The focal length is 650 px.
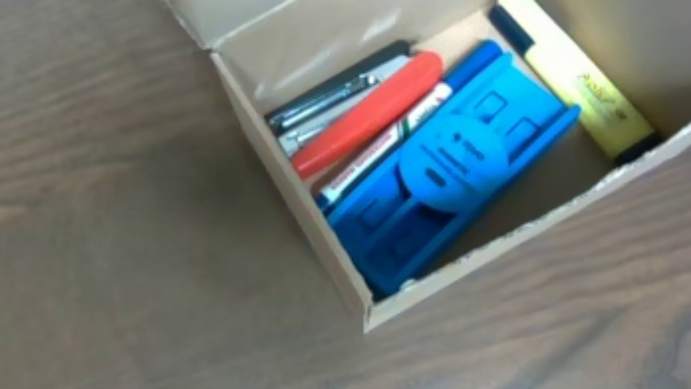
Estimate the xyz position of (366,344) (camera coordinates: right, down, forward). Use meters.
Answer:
(0.010, 0.079, 0.344)

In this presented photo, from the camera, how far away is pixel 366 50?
0.375 m

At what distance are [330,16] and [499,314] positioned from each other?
174 mm

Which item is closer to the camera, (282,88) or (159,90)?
(282,88)

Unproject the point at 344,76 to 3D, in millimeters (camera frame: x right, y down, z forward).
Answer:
(-2, -68, 379)

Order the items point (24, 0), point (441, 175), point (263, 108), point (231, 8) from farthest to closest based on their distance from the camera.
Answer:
1. point (24, 0)
2. point (263, 108)
3. point (441, 175)
4. point (231, 8)

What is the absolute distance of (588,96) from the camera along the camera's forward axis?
371 millimetres

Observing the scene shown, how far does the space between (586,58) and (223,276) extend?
0.232 m

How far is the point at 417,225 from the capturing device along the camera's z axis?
35.0 centimetres

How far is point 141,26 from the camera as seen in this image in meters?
0.410

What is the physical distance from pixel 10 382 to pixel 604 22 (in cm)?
37.5

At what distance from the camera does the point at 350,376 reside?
338 mm

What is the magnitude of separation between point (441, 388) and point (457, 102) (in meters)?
0.152

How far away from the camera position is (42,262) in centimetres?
36.1

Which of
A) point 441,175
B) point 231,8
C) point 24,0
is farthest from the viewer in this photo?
point 24,0

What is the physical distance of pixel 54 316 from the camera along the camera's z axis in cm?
35.1

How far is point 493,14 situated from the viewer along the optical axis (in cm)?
39.6

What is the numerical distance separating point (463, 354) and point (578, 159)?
0.405 ft

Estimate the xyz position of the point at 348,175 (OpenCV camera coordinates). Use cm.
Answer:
(0.0, -1.0, 36.2)

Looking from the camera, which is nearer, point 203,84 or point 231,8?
point 231,8

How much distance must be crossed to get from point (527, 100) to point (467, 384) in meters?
0.155

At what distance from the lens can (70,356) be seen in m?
0.343

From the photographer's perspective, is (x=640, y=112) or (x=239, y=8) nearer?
(x=239, y=8)
